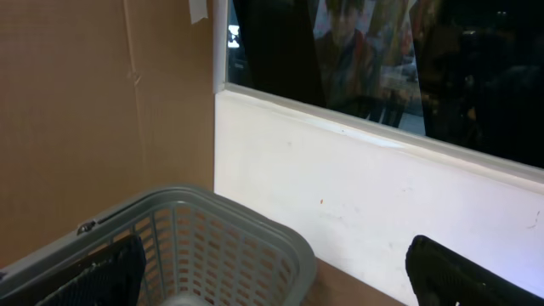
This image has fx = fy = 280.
Q1. Compute the distance between the fingertips and the grey basket at <229, 259>. Answer in cm. Digits only.
A1. 40.6

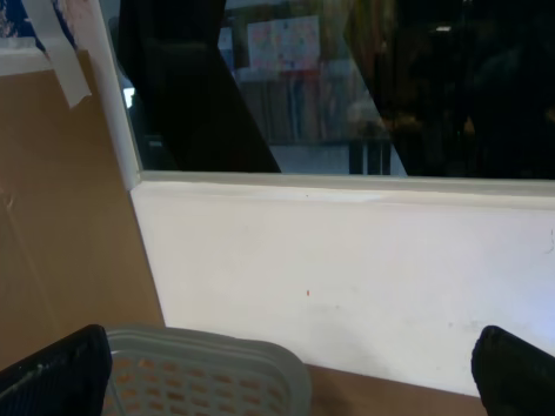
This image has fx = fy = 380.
Q2. Compute the distance between the fingertips and the grey basket at <189, 376>. Answer in cm. Digits only.
A2. 40.4

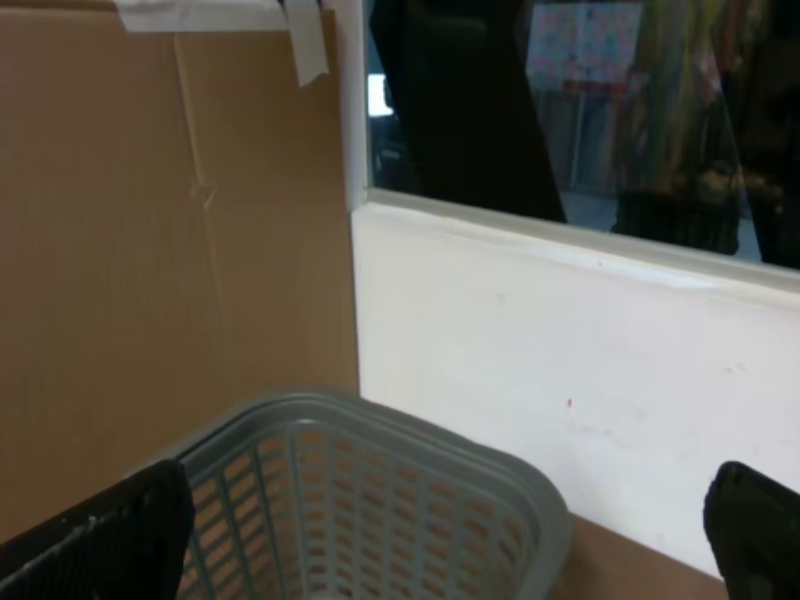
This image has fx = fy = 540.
Q3. Compute the distance between the fingertips and the grey basket at <359, 505>. Answer in cm. Digits only.
A3. 44.7

